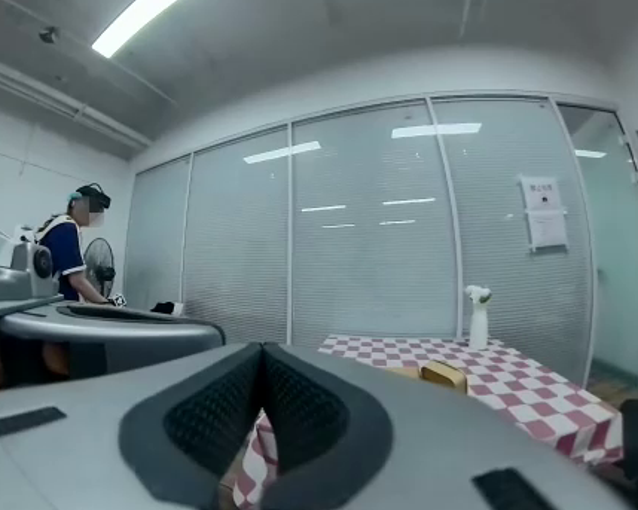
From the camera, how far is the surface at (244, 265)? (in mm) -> 1659
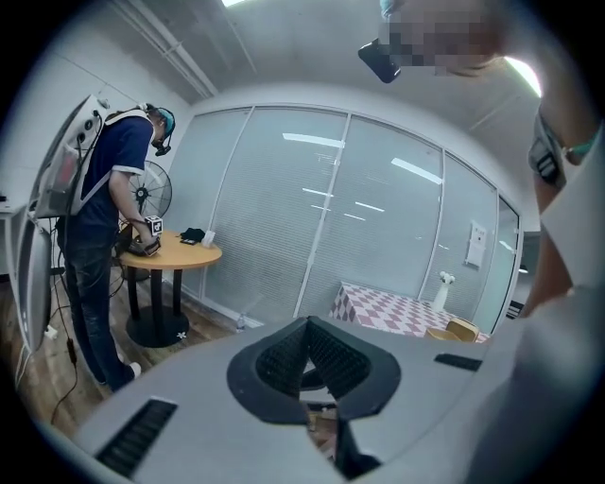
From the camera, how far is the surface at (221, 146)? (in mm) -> 1272
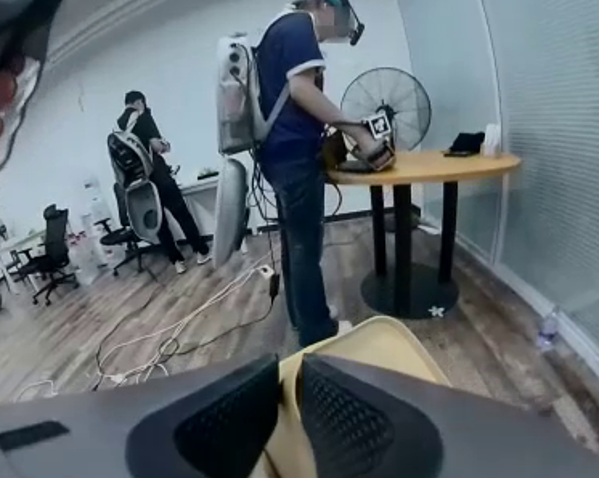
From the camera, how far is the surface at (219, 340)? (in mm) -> 1195
